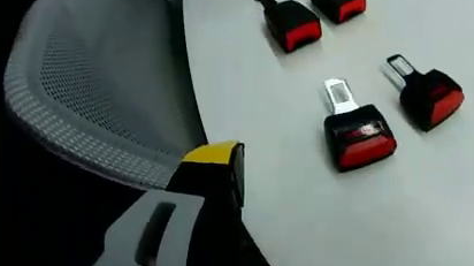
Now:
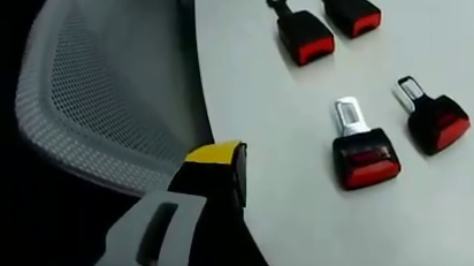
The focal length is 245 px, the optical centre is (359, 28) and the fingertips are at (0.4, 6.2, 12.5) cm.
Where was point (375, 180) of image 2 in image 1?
[370, 158]
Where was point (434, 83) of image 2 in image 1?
[424, 60]
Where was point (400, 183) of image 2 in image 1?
[397, 159]
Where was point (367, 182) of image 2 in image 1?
[362, 161]
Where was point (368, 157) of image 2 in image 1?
[362, 134]
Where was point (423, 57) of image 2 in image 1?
[412, 36]
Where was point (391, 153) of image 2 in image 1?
[385, 129]
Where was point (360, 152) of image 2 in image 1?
[352, 129]
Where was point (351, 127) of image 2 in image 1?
[342, 106]
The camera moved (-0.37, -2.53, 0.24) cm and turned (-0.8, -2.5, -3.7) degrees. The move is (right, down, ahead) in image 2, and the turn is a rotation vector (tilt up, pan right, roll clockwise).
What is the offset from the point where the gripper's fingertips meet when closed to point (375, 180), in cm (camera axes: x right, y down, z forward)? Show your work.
Match in image 1: (370, 158)
Lens distortion: too large to triangulate
Estimated depth ≈ 18.0 cm
Right of the camera ≈ 1.4 cm
Down from the camera ≈ 13.0 cm
From the fingertips = (right, down, depth) − fingertips = (1.4, 13.0, 18.0) − (0.4, 6.2, 12.5) = (1.0, 6.8, 5.5) cm
Would closing now pinch that exact spot? no
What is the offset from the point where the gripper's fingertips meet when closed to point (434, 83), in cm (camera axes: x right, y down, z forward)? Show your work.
Match in image 1: (424, 60)
Lens distortion: small
Corrected for the turn = (424, 60) rotated by (0.8, 2.5, 3.7) degrees = (433, 61)
Parallax in y = 61 − 83 = -22 px
Pixels from centre = 61 − 28 = 33 px
Depth = (focal length × move down − pixels from centre × move ahead) ÷ parallax = (245 × (-2.53) − 33 × 0.24) ÷ (-22) = (-619.85 − 7.92) ÷ (-22) = -627.77 ÷ (-22) = 28.5 cm
Right of the camera ≈ 9.2 cm
Down from the camera ≈ 6.8 cm
From the fingertips = (right, down, depth) − fingertips = (9.2, 6.8, 28.5) − (0.4, 6.2, 12.5) = (8.8, 0.6, 16.0) cm
Would closing now pinch that exact spot? no
